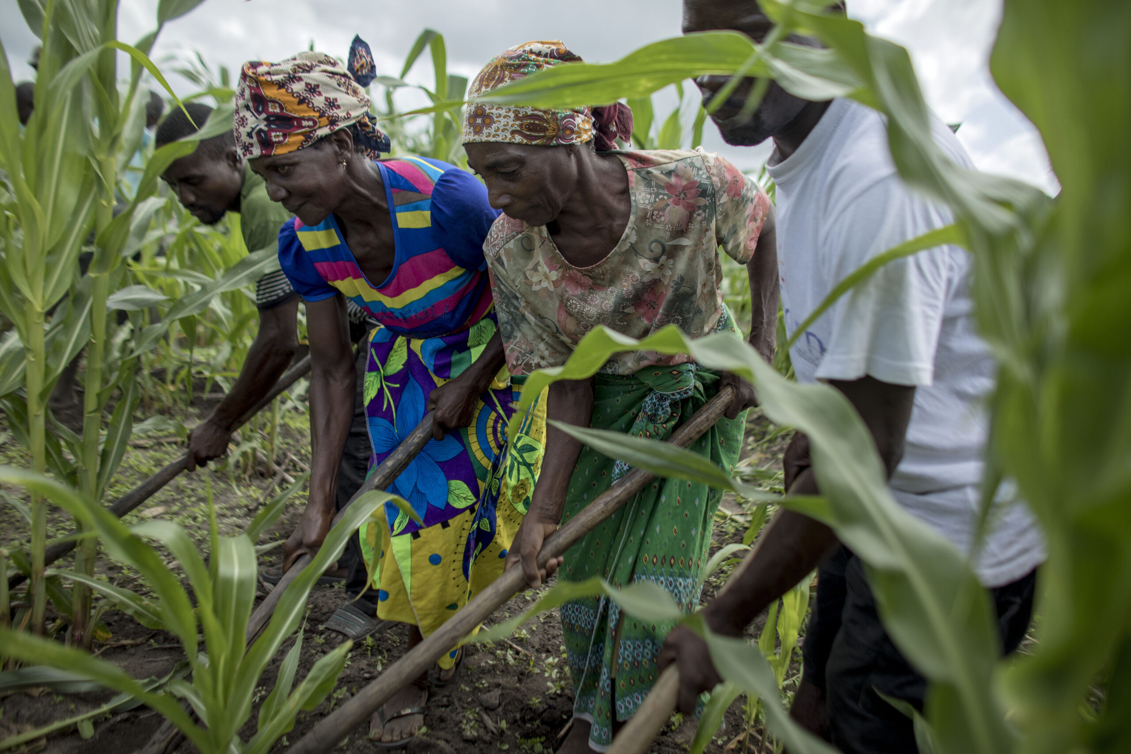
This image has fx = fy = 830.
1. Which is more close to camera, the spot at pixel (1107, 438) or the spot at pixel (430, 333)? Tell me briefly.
Going with the spot at pixel (1107, 438).
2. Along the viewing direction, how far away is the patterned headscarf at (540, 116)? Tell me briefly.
Close to 1143 mm.
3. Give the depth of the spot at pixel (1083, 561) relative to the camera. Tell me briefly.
549 mm, roughly.
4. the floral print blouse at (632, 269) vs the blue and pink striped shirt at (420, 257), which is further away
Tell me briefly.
The blue and pink striped shirt.
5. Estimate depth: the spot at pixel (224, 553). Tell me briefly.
975 mm, roughly.
